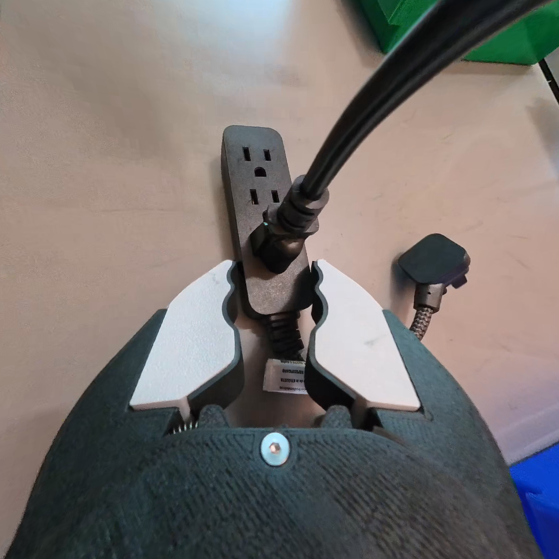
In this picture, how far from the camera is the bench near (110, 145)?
It's 14.8 cm away.
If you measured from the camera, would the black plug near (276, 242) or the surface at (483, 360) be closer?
The black plug near (276, 242) is nearer.
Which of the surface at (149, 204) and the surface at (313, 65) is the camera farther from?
The surface at (313, 65) is the farther one.
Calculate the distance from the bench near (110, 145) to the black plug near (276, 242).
I get 12.9 cm.
